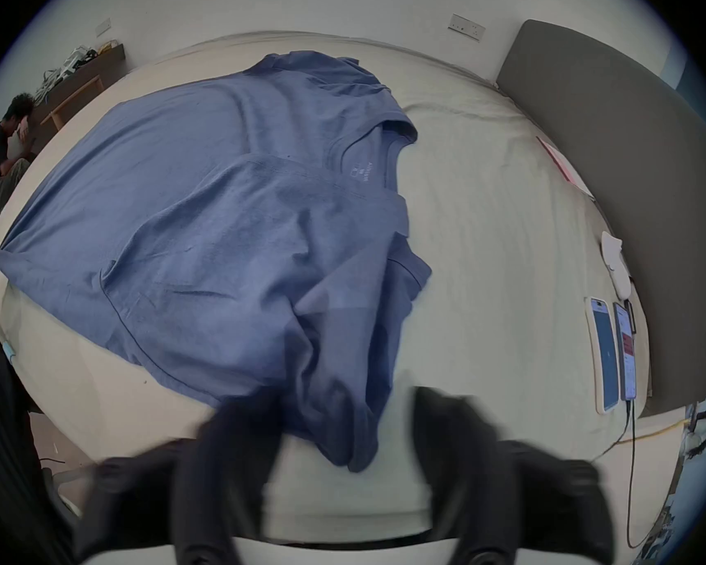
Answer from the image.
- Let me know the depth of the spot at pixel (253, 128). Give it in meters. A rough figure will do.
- 0.22 m
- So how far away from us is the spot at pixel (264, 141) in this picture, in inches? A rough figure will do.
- 8 in
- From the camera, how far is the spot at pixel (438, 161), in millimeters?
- 245 mm
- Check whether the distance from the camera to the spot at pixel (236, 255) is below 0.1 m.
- no
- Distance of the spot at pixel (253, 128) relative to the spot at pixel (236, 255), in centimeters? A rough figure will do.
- 17 cm
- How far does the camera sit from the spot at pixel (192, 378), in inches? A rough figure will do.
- 6 in
